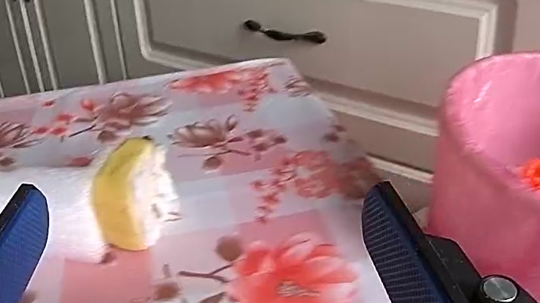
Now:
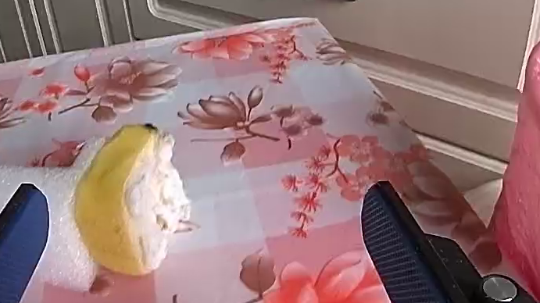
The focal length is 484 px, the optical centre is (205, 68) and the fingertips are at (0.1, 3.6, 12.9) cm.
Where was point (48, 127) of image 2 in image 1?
[61, 147]
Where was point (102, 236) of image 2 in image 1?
[112, 216]
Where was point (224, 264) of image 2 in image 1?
[204, 242]
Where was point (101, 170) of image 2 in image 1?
[112, 167]
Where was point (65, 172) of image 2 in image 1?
[84, 169]
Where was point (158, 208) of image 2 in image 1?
[153, 198]
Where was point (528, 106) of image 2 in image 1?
[447, 123]
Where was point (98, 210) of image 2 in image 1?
[110, 195]
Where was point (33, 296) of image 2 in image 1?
[52, 269]
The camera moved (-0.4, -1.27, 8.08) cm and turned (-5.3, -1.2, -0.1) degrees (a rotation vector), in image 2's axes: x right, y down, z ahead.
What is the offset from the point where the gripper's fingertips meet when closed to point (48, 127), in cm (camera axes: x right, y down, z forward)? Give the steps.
Same point in image 1: (61, 147)
Lens distortion: small
Without the rotation = (61, 147) rotated by (5.3, 1.2, 0.1) degrees = (73, 101)
Disparity in y = 101 - 127 = -26 px
Pixels from centre = 101 - 68 = 33 px
Depth = (focal length · move down - pixels from centre · move ahead) / disparity = (484 · (-1.27) - 33 · 8.08) / (-26) = (-614.68 - 266.64) / (-26) = -881.32 / (-26) = 33.9 cm
Right of the camera ≈ -11.5 cm
Down from the camera ≈ 4.4 cm
From the fingertips = (right, down, depth) - fingertips = (-11.5, 4.4, 33.9) - (0.1, 3.6, 12.9) = (-11.6, 0.8, 21.0) cm
Would the fingertips close on that exact spot? no
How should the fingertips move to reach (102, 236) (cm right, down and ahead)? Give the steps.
Same point in image 1: (112, 216)
Lens distortion: noticeable, but triangulation still works here
Without the rotation = (112, 216) rotated by (5.3, 1.2, 0.1) degrees = (124, 168)
Disparity in y = 168 - 236 = -68 px
Pixels from centre = 168 - 68 = 100 px
Depth = (focal length · move down - pixels from centre · move ahead) / disparity = (484 · (-1.27) - 100 · 8.08) / (-68) = (-614.68 - 808) / (-68) = -1422.68 / (-68) = 20.9 cm
Right of the camera ≈ -4.7 cm
Down from the camera ≈ 7.7 cm
From the fingertips = (right, down, depth) - fingertips = (-4.7, 7.7, 20.9) - (0.1, 3.6, 12.9) = (-4.8, 4.1, 8.0) cm
Would the fingertips close on that exact spot? no
